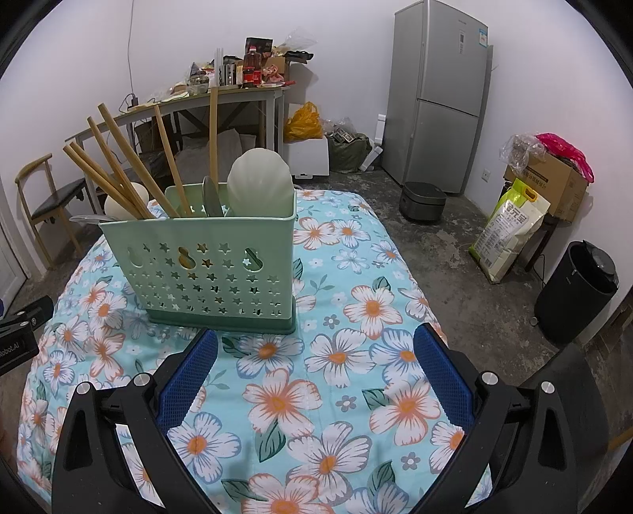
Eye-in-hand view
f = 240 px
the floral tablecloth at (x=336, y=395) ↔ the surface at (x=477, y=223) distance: 184 cm.
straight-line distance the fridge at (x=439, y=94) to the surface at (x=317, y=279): 181 cm.
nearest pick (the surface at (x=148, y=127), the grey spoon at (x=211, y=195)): The grey spoon at (x=211, y=195).
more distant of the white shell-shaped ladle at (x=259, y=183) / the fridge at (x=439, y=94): The fridge.
